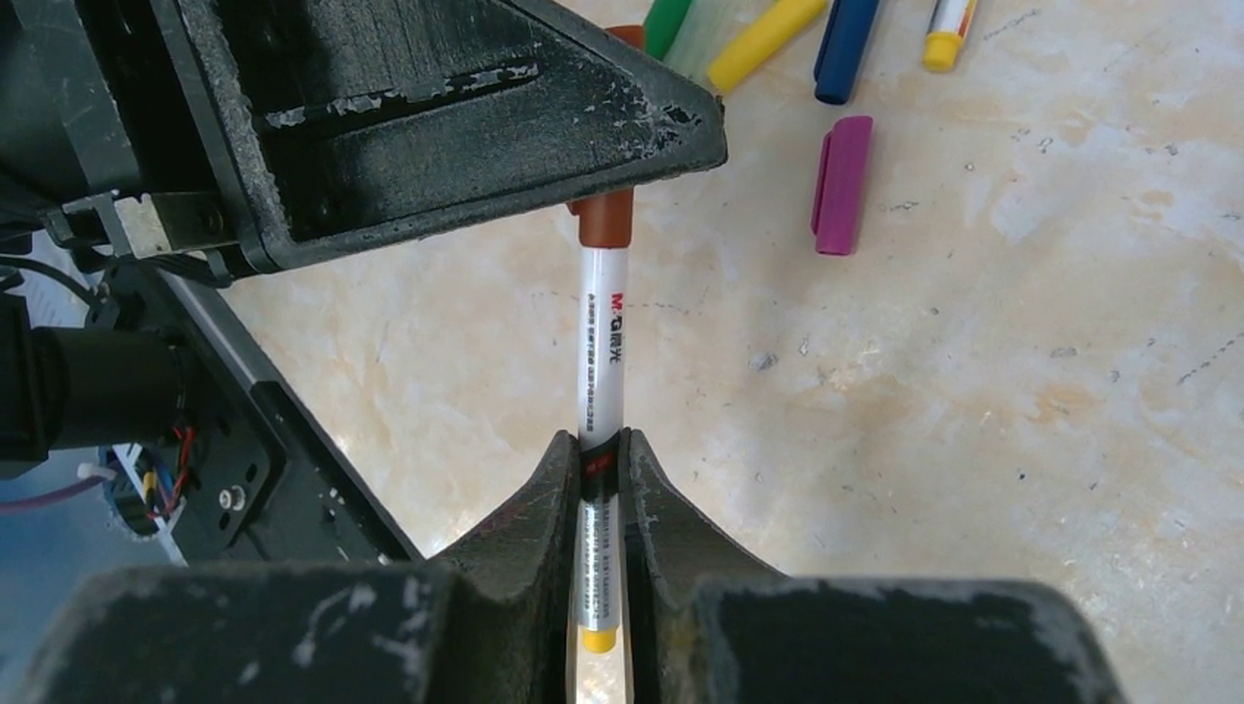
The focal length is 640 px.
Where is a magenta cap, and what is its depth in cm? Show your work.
Location: (844, 153)
Edge pixels: (830, 253), (851, 117)
Span in the image = √((851 - 830)² + (253 - 117)²) = 138 px
True span ≈ 4.2 cm
Distance from the camera = focal length × true span / span in the image = 640 × 4.2 / 138 = 19.5 cm
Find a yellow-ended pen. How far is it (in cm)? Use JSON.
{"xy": [762, 47], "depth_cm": 20.6}
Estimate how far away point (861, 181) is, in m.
0.193
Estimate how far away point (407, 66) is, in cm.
11.2
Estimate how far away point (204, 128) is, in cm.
10.4
